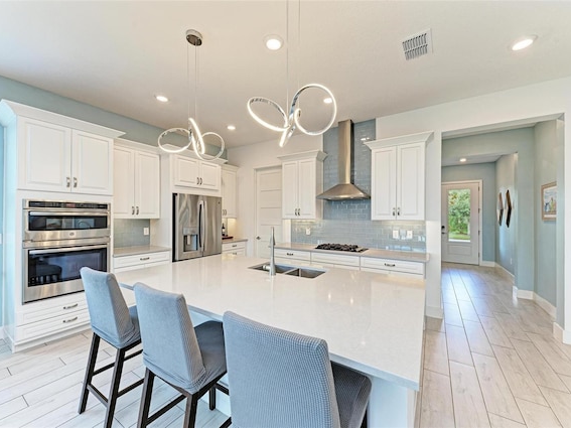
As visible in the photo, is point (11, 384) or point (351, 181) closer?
point (11, 384)

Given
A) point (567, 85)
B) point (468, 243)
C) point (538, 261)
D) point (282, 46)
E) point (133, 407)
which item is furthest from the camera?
point (468, 243)

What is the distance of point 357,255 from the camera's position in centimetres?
353

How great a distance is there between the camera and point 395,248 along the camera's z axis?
384cm

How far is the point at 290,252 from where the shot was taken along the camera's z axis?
414cm

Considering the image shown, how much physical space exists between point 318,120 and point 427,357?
334cm

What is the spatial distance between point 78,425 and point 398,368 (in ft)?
7.02

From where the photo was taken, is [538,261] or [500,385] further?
[538,261]

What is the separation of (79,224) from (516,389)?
177 inches

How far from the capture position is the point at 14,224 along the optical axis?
2512 mm

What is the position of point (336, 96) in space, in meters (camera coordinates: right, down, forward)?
(0.65, -1.48, 3.19)

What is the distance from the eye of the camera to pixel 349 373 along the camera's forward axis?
3.83 ft

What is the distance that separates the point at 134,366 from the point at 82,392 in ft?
1.56

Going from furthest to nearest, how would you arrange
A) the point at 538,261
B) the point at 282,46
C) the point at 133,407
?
the point at 538,261, the point at 282,46, the point at 133,407

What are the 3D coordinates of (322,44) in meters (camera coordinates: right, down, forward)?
(0.33, -1.49, 2.23)

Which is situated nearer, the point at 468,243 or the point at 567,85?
the point at 567,85

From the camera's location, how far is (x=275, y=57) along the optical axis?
241cm

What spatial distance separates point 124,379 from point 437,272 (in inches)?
146

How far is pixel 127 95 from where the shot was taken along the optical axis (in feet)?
10.4

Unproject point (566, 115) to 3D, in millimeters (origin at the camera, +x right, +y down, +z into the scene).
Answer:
(3065, -1077, 2772)

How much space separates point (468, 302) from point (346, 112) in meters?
3.53

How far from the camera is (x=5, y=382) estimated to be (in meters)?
2.10

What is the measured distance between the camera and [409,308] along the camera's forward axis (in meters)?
1.41
